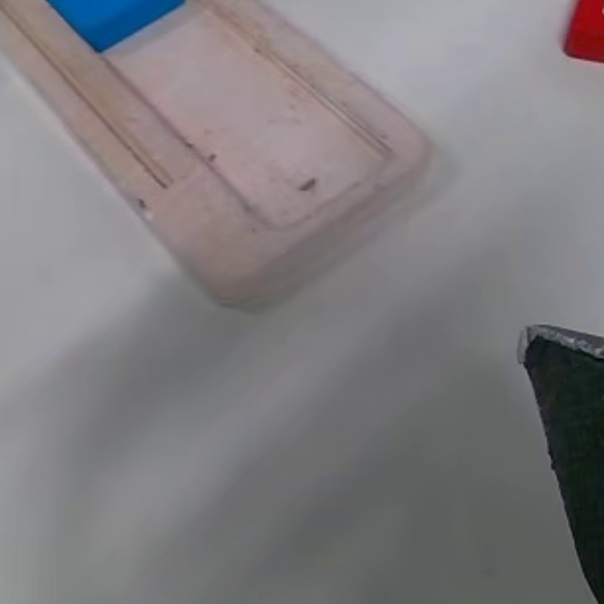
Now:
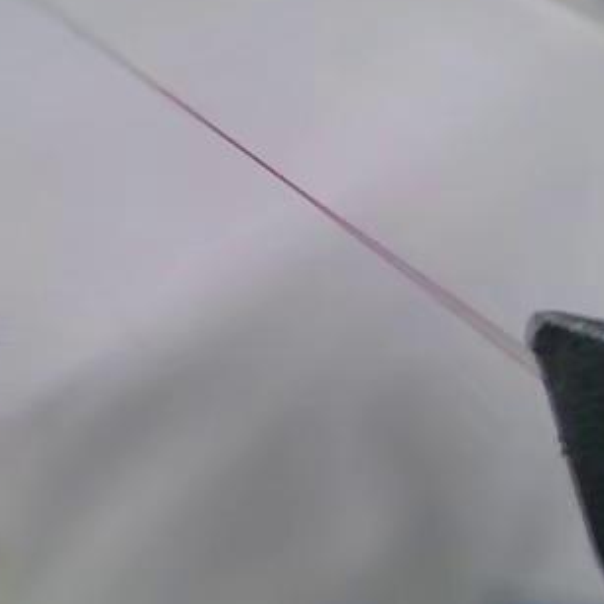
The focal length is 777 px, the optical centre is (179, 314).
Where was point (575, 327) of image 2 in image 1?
on the gripper
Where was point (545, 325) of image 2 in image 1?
on the gripper
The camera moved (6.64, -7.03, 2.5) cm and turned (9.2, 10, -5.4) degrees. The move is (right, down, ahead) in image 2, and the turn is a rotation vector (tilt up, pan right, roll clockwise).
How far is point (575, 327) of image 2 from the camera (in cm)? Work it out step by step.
In image 1: it moves with the camera, so can't triangulate
Depth ≈ 9.2 cm
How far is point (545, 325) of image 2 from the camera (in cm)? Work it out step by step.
In image 1: it moves with the camera, so can't triangulate
Depth ≈ 9.9 cm
